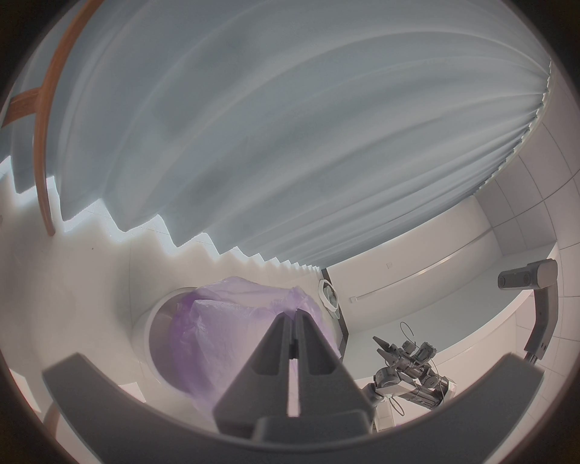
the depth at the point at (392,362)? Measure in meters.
0.337

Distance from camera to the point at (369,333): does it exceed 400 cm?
No

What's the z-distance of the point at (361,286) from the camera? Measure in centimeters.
201.9

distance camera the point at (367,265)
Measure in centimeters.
202.0

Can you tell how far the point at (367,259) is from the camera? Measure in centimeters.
203.1

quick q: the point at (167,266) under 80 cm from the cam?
Yes

